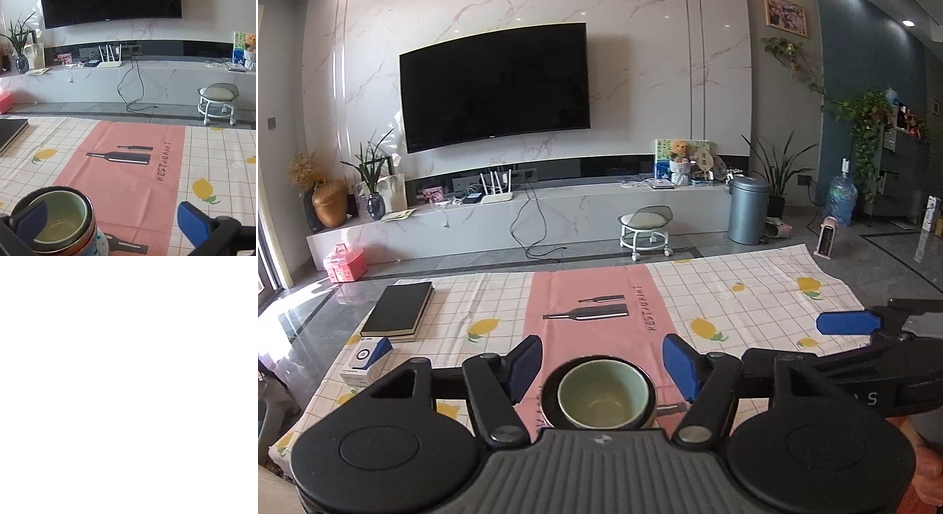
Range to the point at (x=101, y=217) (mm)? 451 millimeters
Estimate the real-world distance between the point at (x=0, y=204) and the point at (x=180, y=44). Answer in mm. 1867 millimeters
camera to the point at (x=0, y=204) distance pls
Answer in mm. 485 millimeters
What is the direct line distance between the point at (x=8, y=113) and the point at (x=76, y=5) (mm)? 1196 millimeters
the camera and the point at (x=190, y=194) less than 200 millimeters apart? no
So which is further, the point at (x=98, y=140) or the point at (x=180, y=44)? the point at (x=180, y=44)
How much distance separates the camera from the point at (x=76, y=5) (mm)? 1835 millimeters
